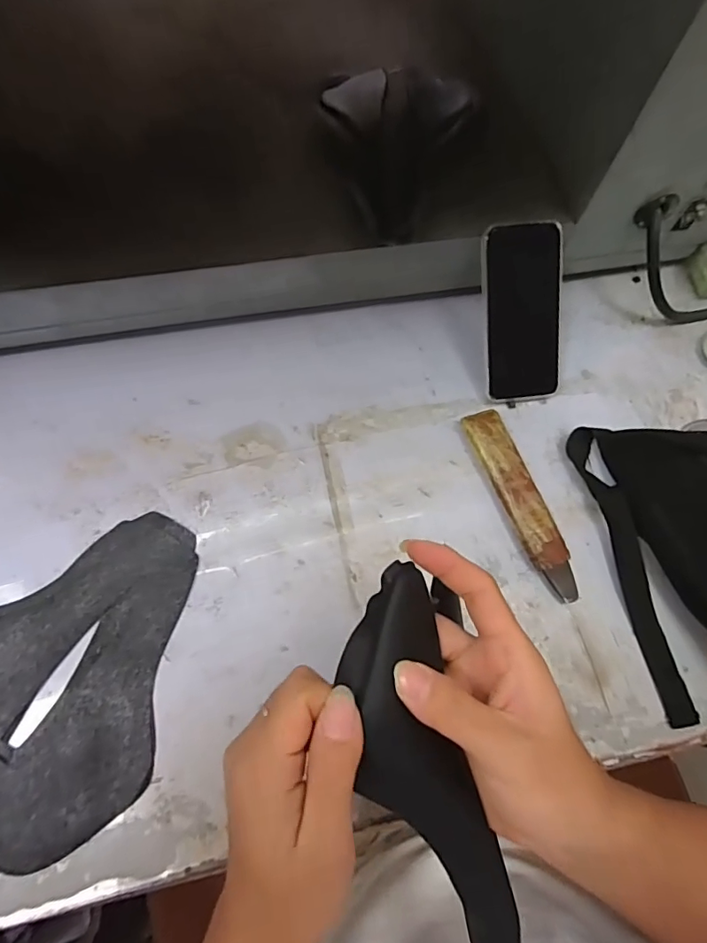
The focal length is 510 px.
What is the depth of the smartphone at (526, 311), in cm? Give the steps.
Edges: (521, 223), (521, 401)
Physical span parallel to the image plane ≈ 17.3 cm
Span in the image = 401 - 223 = 178 px
Distance = focal length · physical span / span in the image = 510 · 17.3 / 178 = 49.6 cm
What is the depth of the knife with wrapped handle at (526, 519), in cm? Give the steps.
Edges: (476, 413), (574, 602)
Physical span parallel to the image plane ≈ 19.8 cm
Span in the image = √((574 - 476)² + (602 - 413)²) = 213 px
Distance = focal length · physical span / span in the image = 510 · 19.8 / 213 = 47.4 cm
